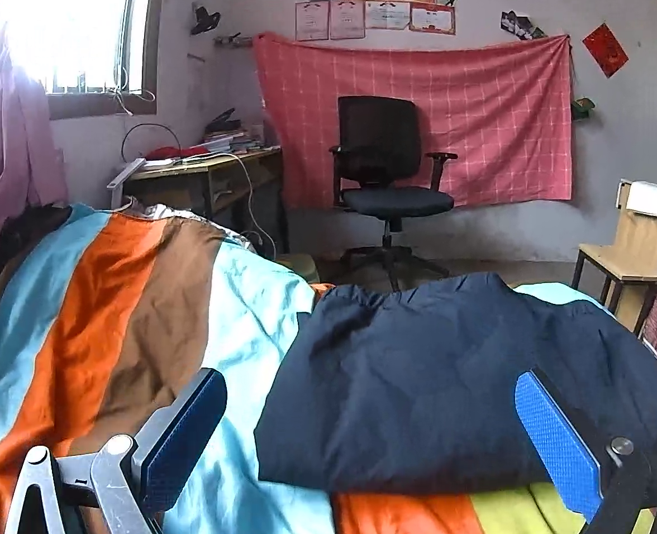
Distance, the black office chair located at x=389, y=181 to the red checked cloth located at x=478, y=120? Answer: about 26 inches
How far into the scene is the cluttered desk located at x=210, y=176, counting from the camera? Answer: about 38 inches
Which has the lower depth value, the spot at x=614, y=404 or the spot at x=433, y=140? Answer: the spot at x=614, y=404
How far off is the cluttered desk located at x=210, y=176 from the navy blue padded jacket located at x=450, y=388? Answer: about 36 inches
Estimate depth: the spot at x=618, y=376. Answer: about 11 inches
Camera-to-black office chair located at x=389, y=181 range? Answer: about 72 inches
